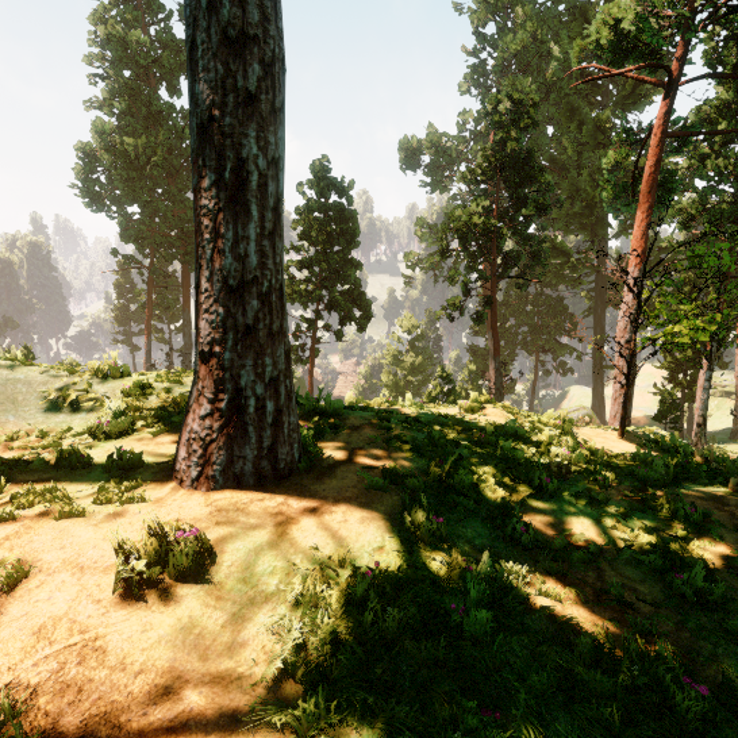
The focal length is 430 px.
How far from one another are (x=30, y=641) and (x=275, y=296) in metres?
3.59

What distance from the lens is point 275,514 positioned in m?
4.65

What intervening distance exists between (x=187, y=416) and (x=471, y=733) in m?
4.07

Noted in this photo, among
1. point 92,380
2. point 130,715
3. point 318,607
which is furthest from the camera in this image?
point 92,380

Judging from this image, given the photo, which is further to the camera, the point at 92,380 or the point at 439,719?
the point at 92,380

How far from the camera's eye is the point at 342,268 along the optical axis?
115 ft

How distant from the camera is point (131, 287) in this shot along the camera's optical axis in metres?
64.2

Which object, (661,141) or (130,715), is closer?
(130,715)

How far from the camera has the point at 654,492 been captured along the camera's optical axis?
6809 mm

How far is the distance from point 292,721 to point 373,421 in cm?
513

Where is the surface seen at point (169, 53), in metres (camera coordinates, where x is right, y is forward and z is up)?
(-18.46, 40.66, 29.44)

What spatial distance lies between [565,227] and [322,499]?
2154 inches

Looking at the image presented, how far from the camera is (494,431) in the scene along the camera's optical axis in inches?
362

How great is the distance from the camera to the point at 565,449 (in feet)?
26.1

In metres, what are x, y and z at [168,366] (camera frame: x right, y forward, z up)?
(-19.69, 43.75, 0.26)

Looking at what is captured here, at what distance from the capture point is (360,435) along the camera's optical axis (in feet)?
22.7

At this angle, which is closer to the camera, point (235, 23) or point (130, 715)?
point (130, 715)

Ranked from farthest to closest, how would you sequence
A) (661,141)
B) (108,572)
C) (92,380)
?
(661,141)
(92,380)
(108,572)

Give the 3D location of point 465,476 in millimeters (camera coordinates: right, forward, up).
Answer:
(1306, 5753, -1430)

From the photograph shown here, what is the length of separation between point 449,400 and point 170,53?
4121 centimetres

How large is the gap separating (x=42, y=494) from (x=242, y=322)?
276 cm

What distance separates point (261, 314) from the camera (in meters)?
4.98

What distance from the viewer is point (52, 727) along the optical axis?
264 centimetres
